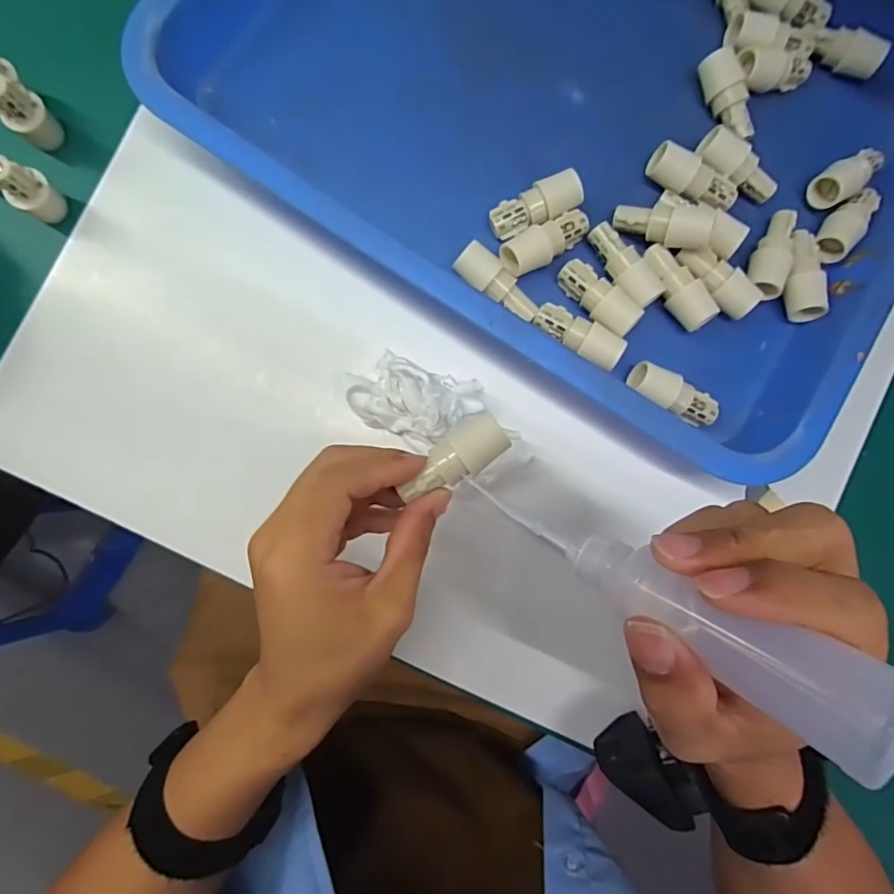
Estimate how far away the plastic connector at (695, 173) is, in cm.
31.1
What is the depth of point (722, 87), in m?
0.315
